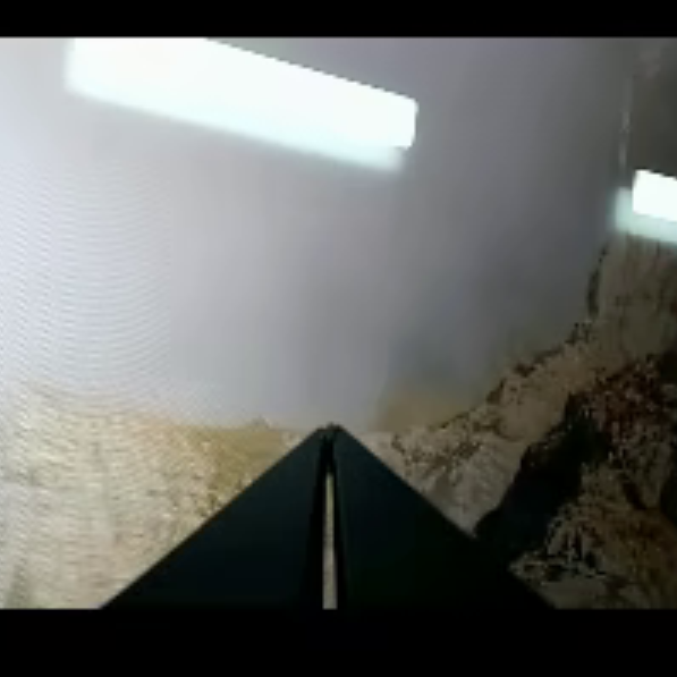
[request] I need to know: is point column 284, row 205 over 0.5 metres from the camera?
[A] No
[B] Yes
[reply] A
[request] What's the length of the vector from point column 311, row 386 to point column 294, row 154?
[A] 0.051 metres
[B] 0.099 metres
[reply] B
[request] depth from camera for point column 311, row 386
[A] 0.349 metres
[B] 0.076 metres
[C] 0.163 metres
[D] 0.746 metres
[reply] A
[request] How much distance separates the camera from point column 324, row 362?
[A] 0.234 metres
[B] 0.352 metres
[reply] B
